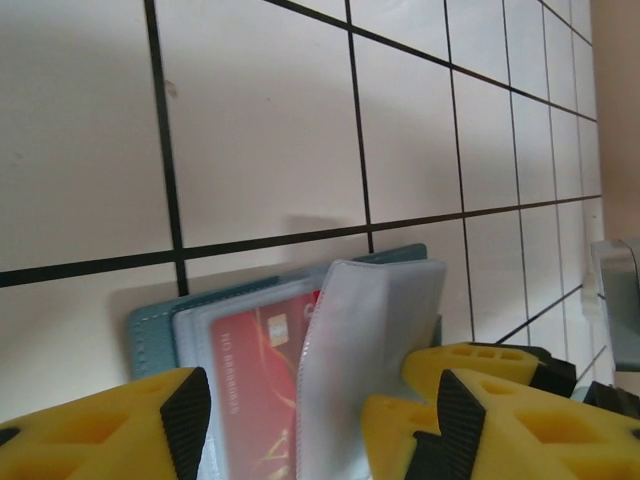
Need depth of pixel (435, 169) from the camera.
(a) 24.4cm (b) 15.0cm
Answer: (a) 24.4cm
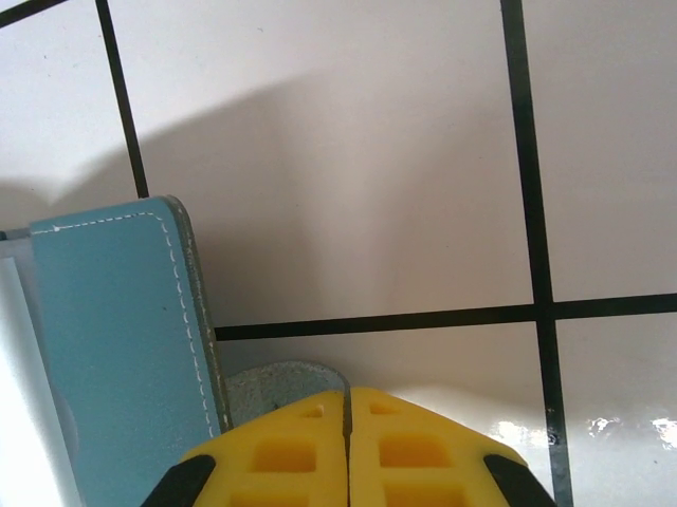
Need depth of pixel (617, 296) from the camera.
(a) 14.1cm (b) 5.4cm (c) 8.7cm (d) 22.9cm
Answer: (c) 8.7cm
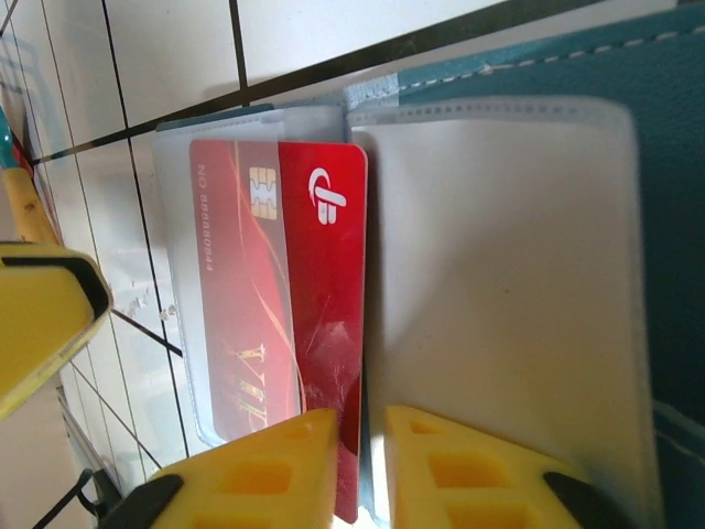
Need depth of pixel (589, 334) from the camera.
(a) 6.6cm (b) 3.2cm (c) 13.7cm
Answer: (a) 6.6cm
